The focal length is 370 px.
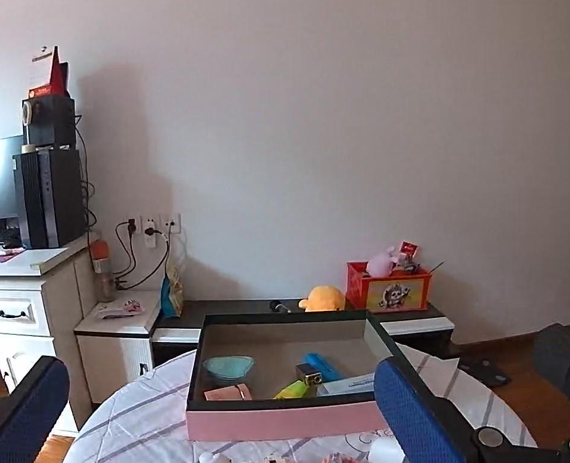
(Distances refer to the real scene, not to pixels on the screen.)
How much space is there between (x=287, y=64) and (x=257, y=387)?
1.378 m

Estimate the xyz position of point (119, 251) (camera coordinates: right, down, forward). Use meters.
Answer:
(-0.716, 0.082, 1.493)

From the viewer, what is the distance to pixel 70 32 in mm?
1321

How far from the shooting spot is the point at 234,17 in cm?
142.1

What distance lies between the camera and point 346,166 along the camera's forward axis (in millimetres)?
1586

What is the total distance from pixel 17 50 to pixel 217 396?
1850 millimetres

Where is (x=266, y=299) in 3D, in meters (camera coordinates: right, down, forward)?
(-0.080, 0.302, 1.624)

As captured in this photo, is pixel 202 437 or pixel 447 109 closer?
pixel 202 437

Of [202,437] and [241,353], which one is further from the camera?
[241,353]

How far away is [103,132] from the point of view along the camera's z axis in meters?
1.423

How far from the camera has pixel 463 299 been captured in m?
1.779

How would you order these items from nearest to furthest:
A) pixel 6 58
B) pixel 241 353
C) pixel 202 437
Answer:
pixel 202 437
pixel 241 353
pixel 6 58

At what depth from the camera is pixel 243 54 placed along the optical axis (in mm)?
1454

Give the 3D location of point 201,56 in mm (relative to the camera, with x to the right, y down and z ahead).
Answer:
(-329, -759, 1432)

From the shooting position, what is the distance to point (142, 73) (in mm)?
1407

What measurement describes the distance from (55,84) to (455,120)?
1.773 meters

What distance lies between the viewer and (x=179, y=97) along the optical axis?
1448mm

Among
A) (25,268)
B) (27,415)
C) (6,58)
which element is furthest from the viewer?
(6,58)

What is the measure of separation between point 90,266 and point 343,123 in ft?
4.052

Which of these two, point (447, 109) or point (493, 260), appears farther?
point (493, 260)

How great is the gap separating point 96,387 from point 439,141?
1.856 meters

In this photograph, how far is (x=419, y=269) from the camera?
61.41 inches

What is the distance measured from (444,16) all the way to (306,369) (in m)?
1.849
